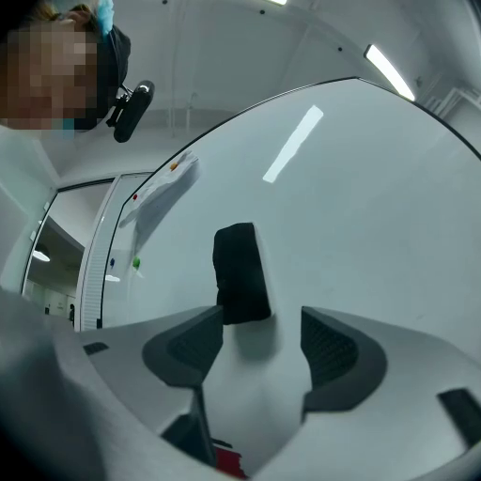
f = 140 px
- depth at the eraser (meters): 0.139
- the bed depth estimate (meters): Bed not found
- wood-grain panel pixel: Not in frame
